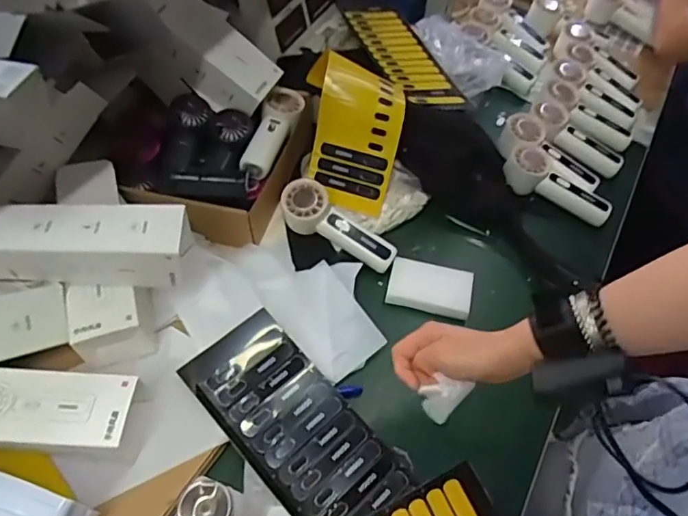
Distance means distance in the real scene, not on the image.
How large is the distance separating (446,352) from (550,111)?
1.660 feet

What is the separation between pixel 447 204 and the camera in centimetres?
72.9

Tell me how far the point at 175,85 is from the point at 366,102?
0.259 metres

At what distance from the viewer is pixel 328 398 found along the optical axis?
1.830 feet

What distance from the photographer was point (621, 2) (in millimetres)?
995

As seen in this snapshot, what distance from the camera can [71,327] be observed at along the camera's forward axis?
1.710ft

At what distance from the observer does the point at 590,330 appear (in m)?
0.417

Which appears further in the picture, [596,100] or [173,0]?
[596,100]

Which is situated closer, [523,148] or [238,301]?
[238,301]

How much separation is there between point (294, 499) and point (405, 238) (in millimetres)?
346

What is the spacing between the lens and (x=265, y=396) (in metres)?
0.549

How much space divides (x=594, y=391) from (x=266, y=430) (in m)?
0.309

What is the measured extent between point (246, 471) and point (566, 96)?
27.58 inches

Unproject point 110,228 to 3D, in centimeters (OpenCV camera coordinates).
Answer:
(-22.0, -2.8, 51.2)

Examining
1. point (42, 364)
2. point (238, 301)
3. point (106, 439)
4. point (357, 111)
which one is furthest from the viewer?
point (357, 111)

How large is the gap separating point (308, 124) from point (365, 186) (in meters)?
0.170

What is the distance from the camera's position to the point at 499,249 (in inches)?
28.03

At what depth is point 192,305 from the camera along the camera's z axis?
59.7 centimetres

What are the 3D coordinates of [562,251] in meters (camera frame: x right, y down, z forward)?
(0.294, -0.008, 0.708)

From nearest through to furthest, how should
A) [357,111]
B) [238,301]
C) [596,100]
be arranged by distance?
[238,301]
[357,111]
[596,100]

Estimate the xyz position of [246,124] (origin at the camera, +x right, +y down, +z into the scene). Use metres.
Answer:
(-0.126, -0.172, 0.694)

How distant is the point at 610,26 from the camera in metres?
0.998

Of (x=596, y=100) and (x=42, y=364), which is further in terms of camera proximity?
(x=596, y=100)
